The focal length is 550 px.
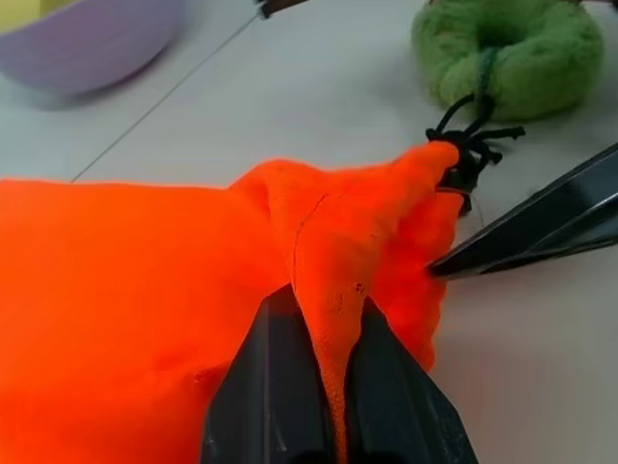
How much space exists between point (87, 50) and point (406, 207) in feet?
0.734

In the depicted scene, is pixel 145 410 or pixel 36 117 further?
pixel 36 117

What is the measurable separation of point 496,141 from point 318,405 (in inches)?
5.94

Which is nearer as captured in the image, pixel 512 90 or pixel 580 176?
pixel 580 176

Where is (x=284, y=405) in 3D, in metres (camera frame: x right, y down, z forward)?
(-0.003, 0.020, 0.062)

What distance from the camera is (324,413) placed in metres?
0.063

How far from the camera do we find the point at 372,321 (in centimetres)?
7.4

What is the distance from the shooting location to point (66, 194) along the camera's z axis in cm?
17.7

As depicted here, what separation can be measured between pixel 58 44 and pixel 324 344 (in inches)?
10.11

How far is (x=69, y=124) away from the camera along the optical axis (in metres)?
0.300

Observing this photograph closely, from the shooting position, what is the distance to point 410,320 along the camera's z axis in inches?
4.46

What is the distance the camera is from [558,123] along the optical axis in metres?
0.189

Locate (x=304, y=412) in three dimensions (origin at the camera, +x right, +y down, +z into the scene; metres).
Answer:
(-0.001, 0.021, 0.062)

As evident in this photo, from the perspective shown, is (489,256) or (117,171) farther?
(117,171)

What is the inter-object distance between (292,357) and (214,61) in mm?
257

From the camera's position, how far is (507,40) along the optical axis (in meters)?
0.211

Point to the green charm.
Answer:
[508, 46]

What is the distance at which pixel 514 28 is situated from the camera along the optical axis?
0.208 m
